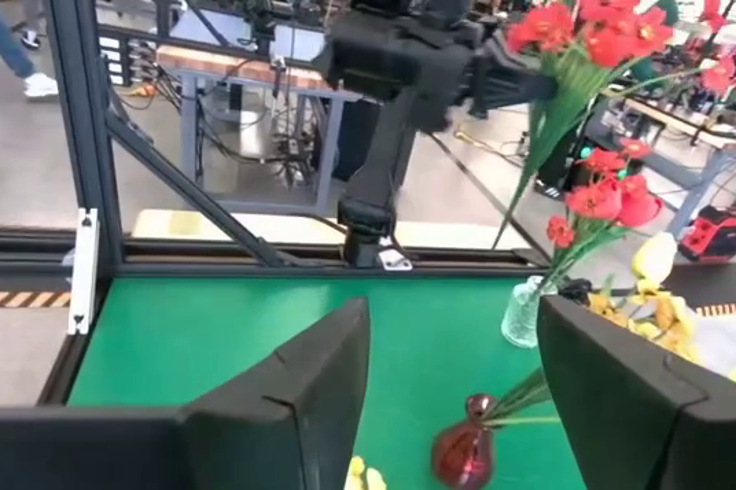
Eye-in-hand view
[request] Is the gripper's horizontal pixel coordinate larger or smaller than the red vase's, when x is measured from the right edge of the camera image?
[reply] Larger.
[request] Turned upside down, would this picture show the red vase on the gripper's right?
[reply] No.
